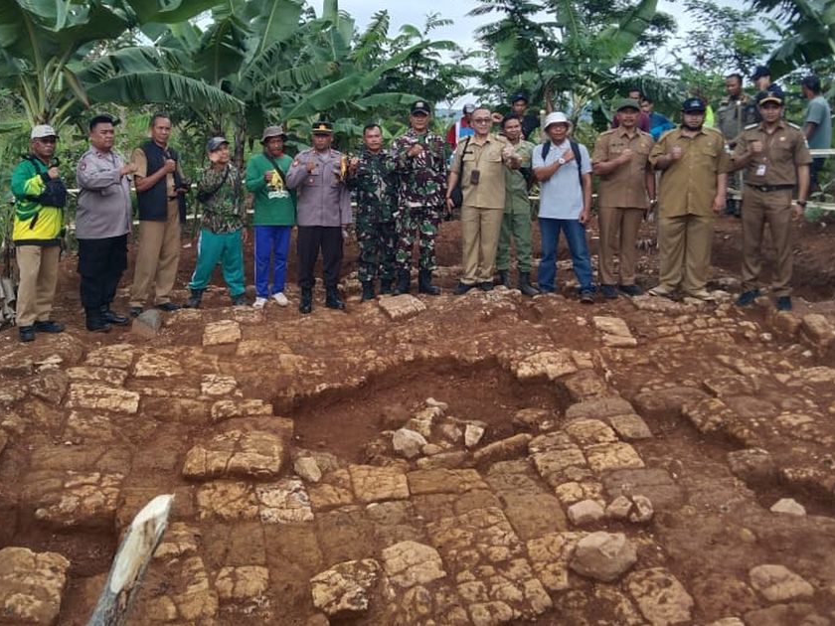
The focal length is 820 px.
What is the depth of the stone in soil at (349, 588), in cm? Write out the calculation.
Edge pixels: (310, 580), (378, 580)
Physical span ≈ 28.6 cm
Apparent span = 378 - 310 = 68 px
Distance = focal length · physical span / apparent span = 820 · 28.6 / 68 = 344.9 cm
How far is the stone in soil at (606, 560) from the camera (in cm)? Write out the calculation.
Edge pixels: (569, 556), (637, 556)
Physical span ≈ 28.9 cm
Apparent span = 637 - 569 = 68 px
Distance = focal length · physical span / apparent span = 820 · 28.9 / 68 = 348.5 cm
